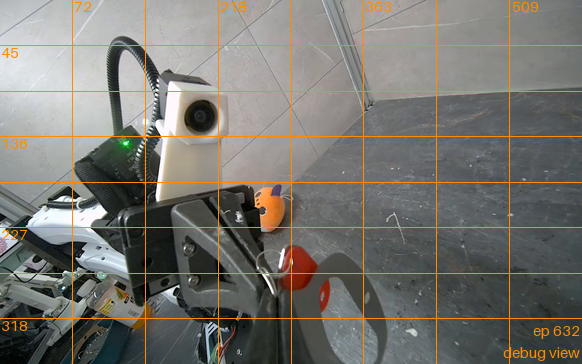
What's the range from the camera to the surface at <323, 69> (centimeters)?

73.9

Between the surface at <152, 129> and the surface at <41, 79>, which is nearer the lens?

surface at <152, 129>

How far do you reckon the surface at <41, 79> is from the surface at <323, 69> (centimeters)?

77.8

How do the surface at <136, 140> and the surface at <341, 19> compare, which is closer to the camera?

surface at <136, 140>

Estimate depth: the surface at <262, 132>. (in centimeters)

71.2

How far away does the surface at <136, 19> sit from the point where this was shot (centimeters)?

51.2

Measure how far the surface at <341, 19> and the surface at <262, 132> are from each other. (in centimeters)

44.7

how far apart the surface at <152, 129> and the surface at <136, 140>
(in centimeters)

5.0

